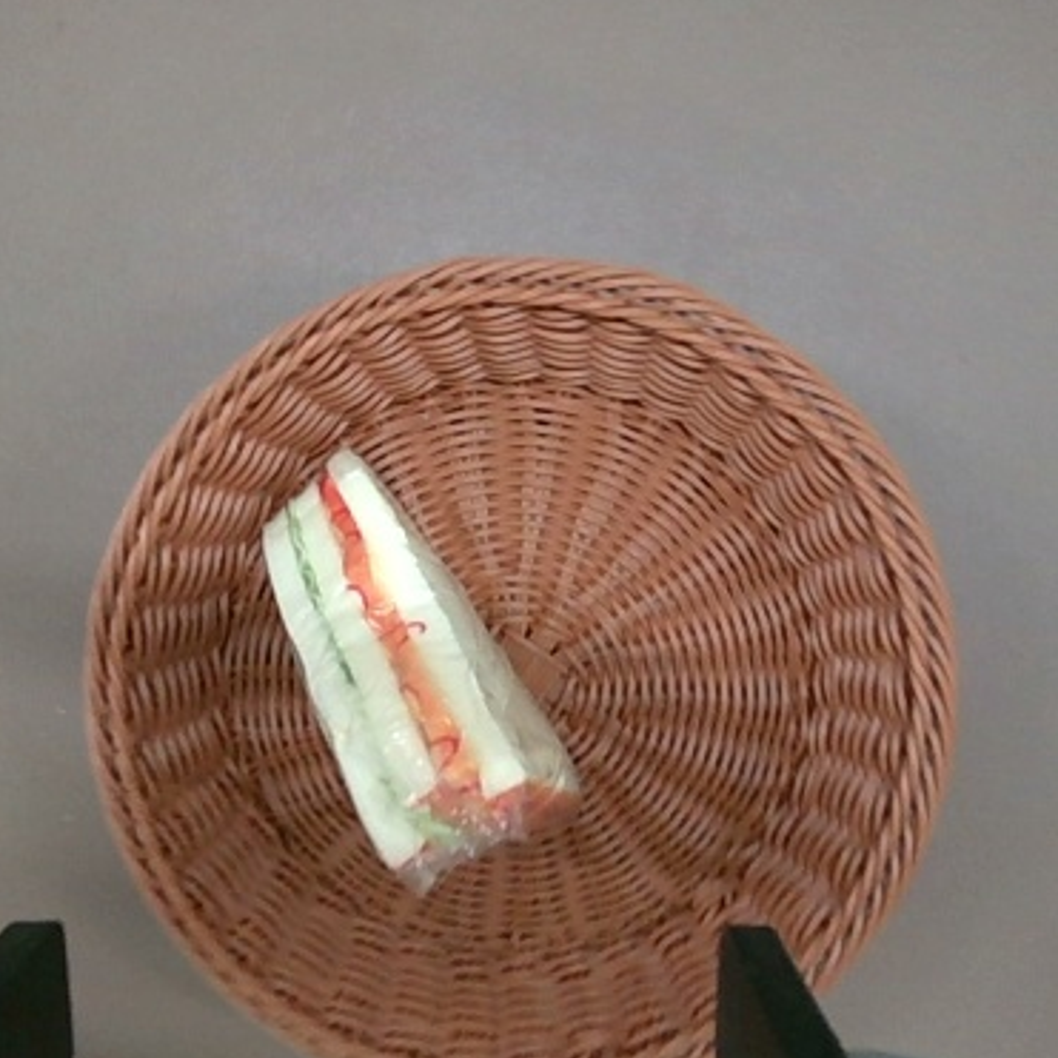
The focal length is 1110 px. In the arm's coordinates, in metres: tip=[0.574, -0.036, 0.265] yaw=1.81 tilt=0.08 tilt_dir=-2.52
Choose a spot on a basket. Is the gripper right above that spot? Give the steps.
Basket: at (762, 631)
Spot straight below the gripper: (454, 725)
Gap right in the image ≈ 0.109 m
Gap up in the image ≈ 0.013 m
Image right, in the arm's axes = (cos(yaw), sin(yaw)) = (cos(1.81), sin(1.81)) = (-0.237, 0.972)
Image up, in the arm's axes = (-sin(yaw), cos(yaw)) = (-0.972, -0.237)
Move = gap right × image right + gap up × image up = 0.109 × (-0.237, 0.972) + 0.013 × (-0.972, -0.237) = (-0.038, 0.103) m
New position = tip + move = (0.574, -0.036) + (-0.038, 0.103) = (0.536, 0.067) m
Length of the move = √((-0.038)² + 0.103²) = 0.110 m
Lined up (within 0.02 m)? 0.110 ≥ 0.02, so no
